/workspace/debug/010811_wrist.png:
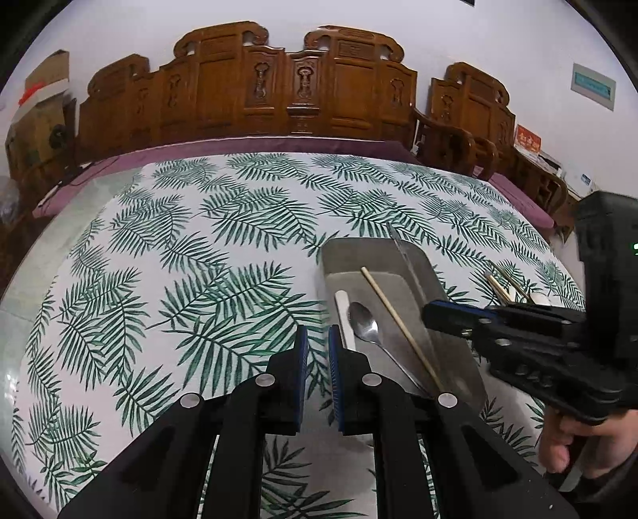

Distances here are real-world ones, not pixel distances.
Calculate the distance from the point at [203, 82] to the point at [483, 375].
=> Approximately 149.9 cm
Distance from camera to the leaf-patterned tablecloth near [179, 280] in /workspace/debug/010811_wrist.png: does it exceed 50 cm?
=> No
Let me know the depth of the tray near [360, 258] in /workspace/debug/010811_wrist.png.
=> Approximately 29.1 cm
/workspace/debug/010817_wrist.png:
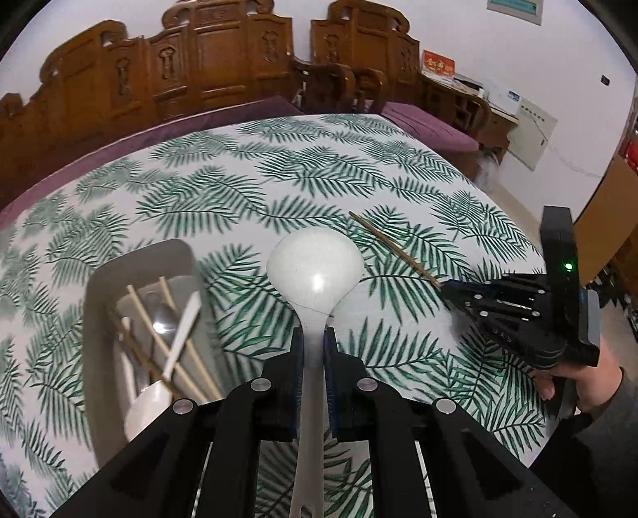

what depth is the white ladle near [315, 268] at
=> Approximately 13.7 cm
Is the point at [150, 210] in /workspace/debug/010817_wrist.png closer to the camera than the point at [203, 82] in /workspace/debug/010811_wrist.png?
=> Yes
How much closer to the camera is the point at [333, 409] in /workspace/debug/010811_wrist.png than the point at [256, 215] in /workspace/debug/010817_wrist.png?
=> 13.1 cm
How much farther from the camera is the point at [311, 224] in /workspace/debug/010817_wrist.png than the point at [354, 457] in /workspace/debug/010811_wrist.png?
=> 15.5 cm
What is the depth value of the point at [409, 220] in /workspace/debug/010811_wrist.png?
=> Approximately 41.0 cm
